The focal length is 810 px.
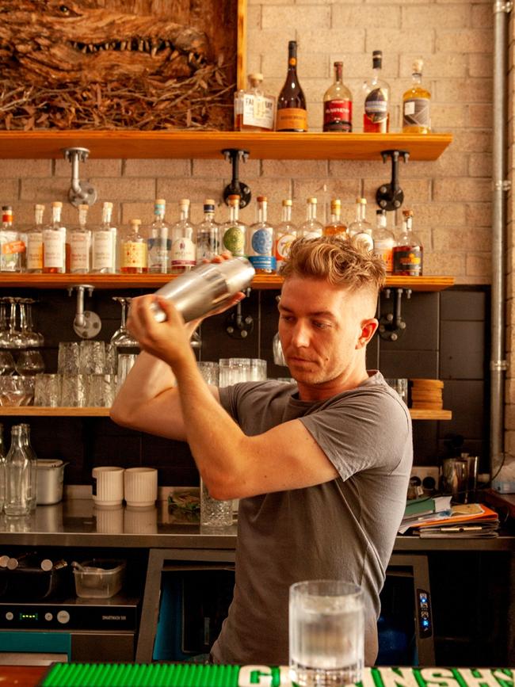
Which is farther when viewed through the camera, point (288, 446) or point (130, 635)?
point (130, 635)

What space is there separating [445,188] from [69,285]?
1.49 m

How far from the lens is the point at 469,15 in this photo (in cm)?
315

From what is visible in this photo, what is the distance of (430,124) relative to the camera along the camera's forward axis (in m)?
3.13

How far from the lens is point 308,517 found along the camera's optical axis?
54.6 inches

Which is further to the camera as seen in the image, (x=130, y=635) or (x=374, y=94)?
(x=374, y=94)

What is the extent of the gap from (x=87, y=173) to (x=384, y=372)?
1409 millimetres

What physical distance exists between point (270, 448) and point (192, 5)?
2.38 metres

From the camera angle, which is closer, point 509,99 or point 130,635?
point 130,635

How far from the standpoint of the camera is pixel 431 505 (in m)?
2.62

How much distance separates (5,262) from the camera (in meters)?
2.93

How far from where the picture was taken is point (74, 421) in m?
3.17

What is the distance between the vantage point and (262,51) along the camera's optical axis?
3.18 m

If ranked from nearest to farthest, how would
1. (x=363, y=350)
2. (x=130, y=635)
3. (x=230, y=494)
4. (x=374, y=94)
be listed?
(x=230, y=494) → (x=363, y=350) → (x=130, y=635) → (x=374, y=94)

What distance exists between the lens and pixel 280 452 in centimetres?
128

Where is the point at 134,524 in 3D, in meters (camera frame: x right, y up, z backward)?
(-0.41, -0.60, -2.68)

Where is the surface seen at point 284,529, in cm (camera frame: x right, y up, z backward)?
(5, -32, -140)

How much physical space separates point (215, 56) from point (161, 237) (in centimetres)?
77

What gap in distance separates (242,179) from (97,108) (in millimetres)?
617

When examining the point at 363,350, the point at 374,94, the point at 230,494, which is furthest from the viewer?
the point at 374,94

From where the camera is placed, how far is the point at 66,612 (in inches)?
95.6

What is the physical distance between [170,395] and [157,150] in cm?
170

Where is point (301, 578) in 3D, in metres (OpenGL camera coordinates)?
(0.07, -0.40, -1.37)
